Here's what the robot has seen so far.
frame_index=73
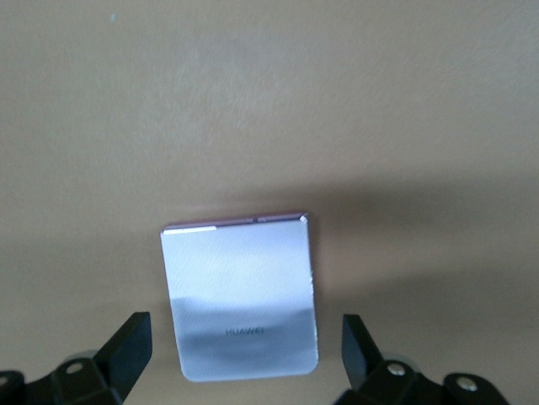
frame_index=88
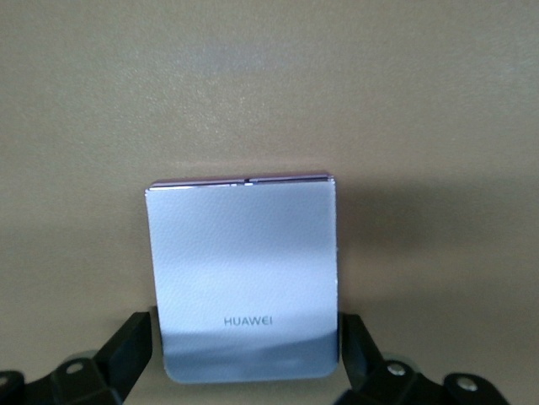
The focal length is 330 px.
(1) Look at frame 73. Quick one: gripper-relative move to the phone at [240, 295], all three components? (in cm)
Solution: 0.5 cm to the left / 1.3 cm up / 0.3 cm forward
